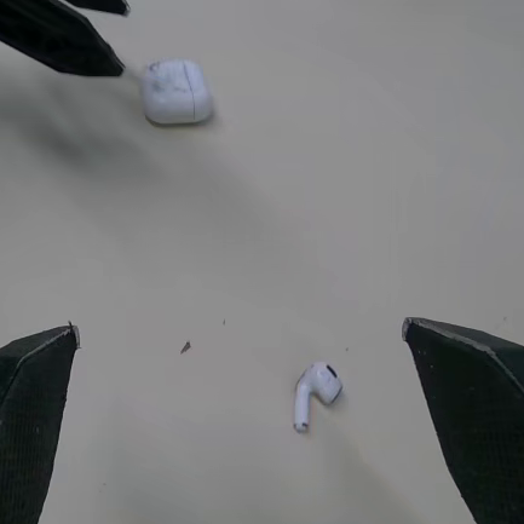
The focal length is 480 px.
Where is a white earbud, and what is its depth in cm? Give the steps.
Pixel: (320, 380)
Endpoints: (294, 414), (332, 370)
Size in pixels = √((332 - 294)² + (414 - 370)²) = 58 px
Actual size ≈ 2.6 cm
Depth = focal length · actual size / size in pixels = 480 · 2.6 / 58 = 21.5 cm
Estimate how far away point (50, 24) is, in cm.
24.8
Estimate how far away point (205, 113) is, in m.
0.325
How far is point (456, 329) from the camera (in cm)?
9.1
